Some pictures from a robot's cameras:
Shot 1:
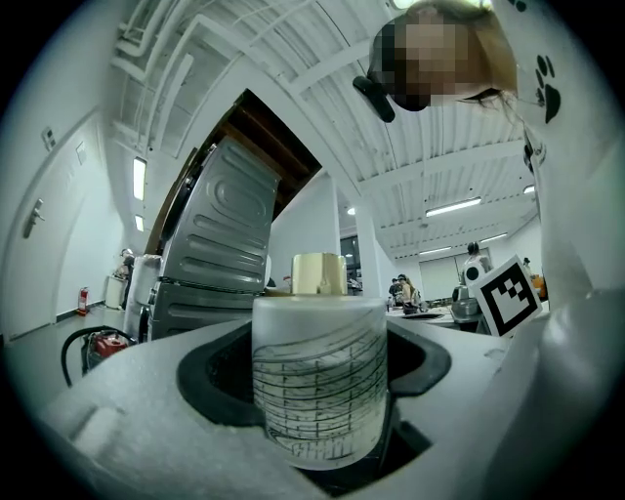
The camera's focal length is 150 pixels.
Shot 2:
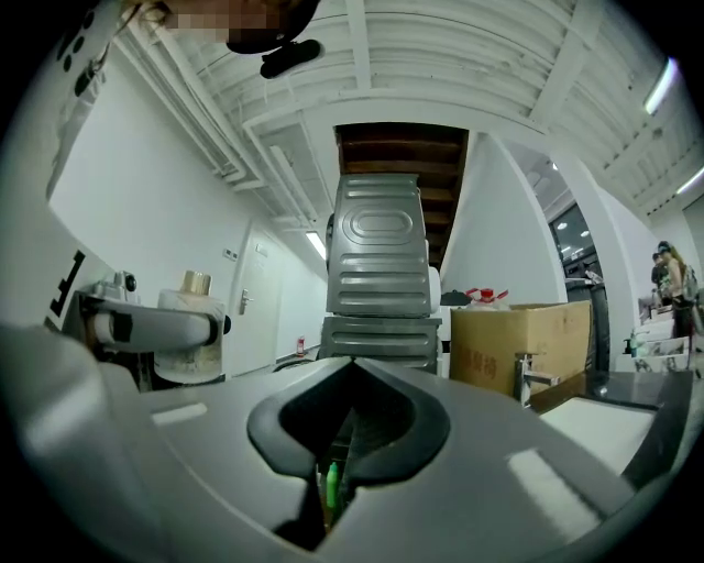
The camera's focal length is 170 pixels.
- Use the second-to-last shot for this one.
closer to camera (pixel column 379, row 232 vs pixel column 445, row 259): Pixel column 379, row 232.
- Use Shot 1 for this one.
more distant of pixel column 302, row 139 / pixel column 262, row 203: Pixel column 302, row 139.
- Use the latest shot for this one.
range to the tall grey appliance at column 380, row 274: 0.7 m.
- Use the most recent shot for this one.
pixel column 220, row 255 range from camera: 1.6 m.
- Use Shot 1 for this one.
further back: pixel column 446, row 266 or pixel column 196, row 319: Pixel column 446, row 266.
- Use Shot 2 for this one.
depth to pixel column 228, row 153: 1.1 m.
